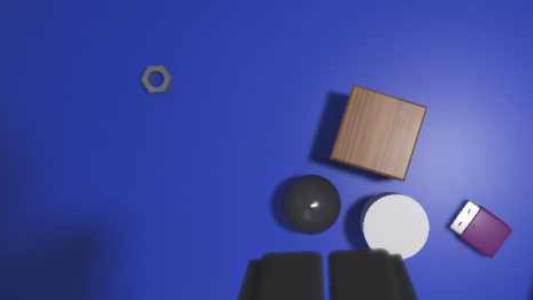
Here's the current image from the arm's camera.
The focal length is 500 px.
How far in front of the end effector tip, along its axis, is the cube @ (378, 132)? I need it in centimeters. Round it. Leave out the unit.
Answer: 23
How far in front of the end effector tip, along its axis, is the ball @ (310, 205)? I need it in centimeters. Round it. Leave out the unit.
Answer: 22
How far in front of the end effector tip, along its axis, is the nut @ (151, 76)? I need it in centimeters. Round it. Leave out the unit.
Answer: 30
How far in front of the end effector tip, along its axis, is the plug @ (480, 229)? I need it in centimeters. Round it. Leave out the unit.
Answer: 23
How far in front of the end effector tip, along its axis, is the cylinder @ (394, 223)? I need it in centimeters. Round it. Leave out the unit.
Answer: 21
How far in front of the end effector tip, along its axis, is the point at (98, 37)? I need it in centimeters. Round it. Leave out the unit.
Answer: 32
